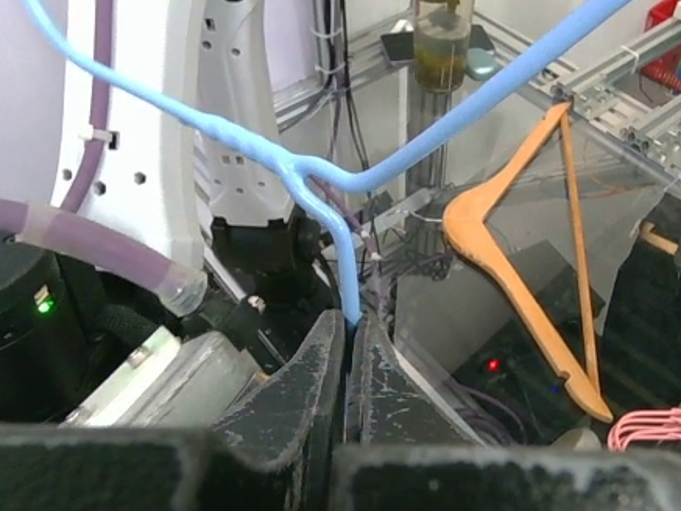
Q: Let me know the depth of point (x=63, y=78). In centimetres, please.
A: approximately 66.9 cm
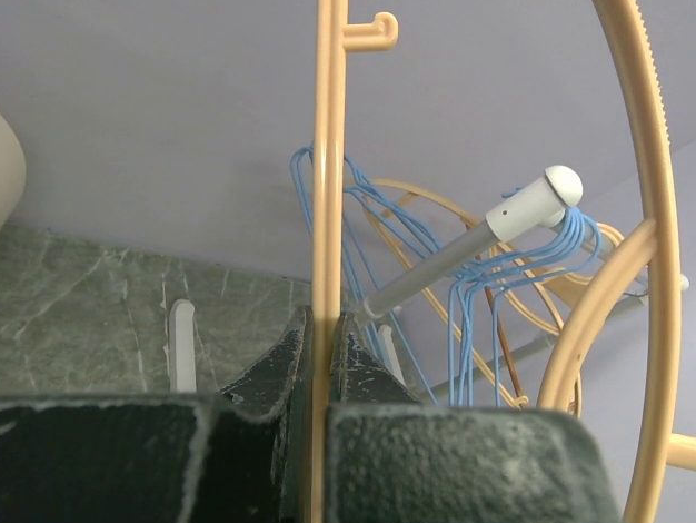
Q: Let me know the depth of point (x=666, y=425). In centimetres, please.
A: approximately 12.3 cm
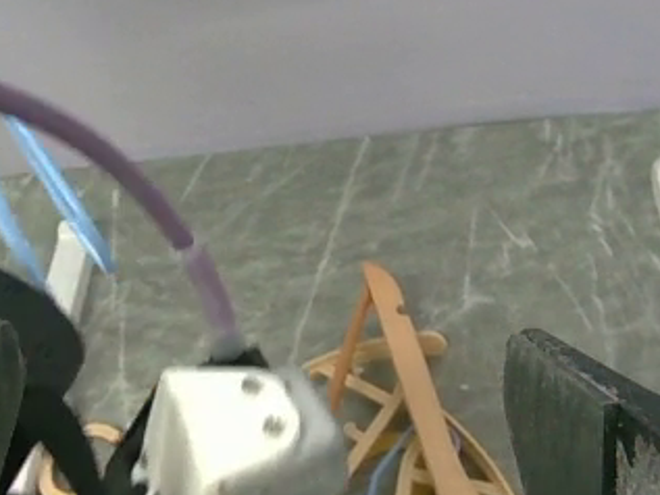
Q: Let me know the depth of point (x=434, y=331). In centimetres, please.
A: approximately 61.2 cm
